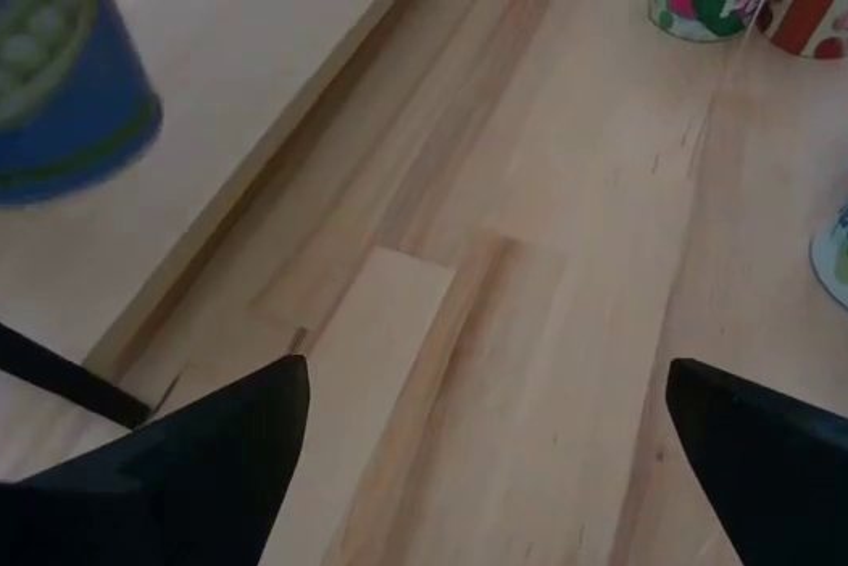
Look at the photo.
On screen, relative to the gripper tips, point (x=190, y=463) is lower.
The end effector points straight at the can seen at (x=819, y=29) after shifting 0.196 m right and 0.097 m up.
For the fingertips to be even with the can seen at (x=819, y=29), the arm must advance 0.228 m.
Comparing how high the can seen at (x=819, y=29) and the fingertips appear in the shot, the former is higher.
